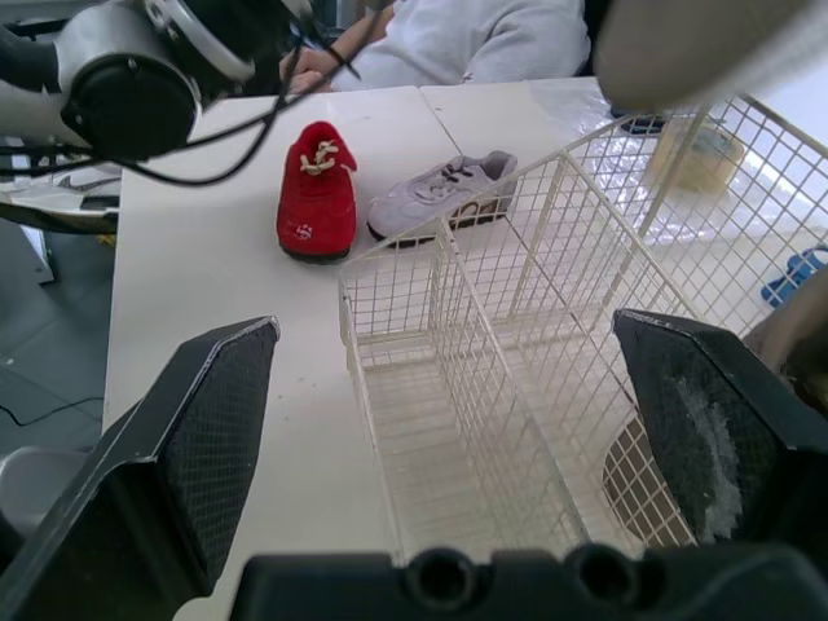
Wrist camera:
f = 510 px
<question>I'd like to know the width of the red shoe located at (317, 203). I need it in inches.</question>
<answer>2.6 inches</answer>
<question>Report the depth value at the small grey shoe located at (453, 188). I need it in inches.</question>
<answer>18.8 inches</answer>
